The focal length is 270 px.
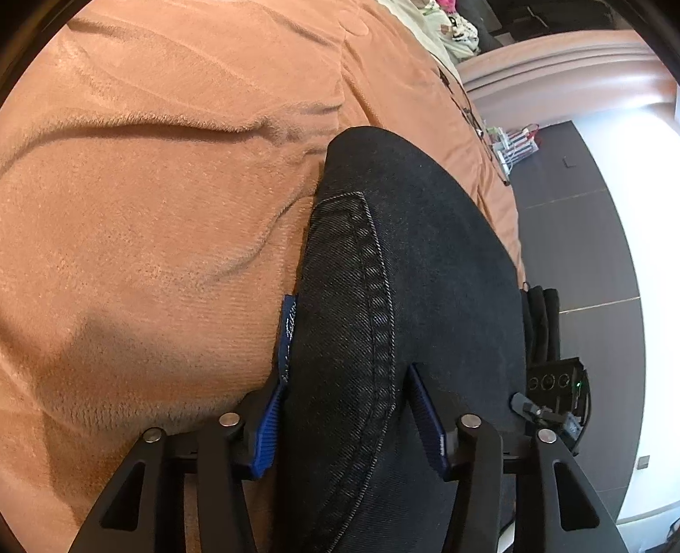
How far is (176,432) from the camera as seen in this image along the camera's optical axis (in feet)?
0.22

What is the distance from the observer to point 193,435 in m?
0.07

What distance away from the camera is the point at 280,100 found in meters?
0.13

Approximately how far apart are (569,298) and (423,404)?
5.231 feet

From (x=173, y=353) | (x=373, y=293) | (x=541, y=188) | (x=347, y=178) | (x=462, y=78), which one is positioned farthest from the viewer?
(x=541, y=188)

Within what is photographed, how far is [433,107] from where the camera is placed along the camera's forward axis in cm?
36.4

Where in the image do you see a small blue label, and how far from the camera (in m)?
(286, 335), 0.102 m

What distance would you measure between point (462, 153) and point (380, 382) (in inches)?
18.17

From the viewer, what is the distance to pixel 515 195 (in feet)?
4.82

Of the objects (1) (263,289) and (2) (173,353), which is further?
(1) (263,289)

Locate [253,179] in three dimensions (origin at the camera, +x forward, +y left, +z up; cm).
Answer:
(10.9, 3.7, 4.2)

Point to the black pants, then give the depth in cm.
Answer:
[415,325], 11.5 cm

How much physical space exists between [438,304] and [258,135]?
12.1cm

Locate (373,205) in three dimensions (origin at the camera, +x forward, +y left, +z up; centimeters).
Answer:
(11.6, -1.5, 3.1)

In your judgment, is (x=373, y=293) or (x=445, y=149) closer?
(x=373, y=293)

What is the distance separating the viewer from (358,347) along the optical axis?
0.303 feet

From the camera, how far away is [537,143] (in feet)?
4.43

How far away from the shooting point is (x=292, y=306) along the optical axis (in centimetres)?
10.7

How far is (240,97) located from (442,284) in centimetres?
14.4
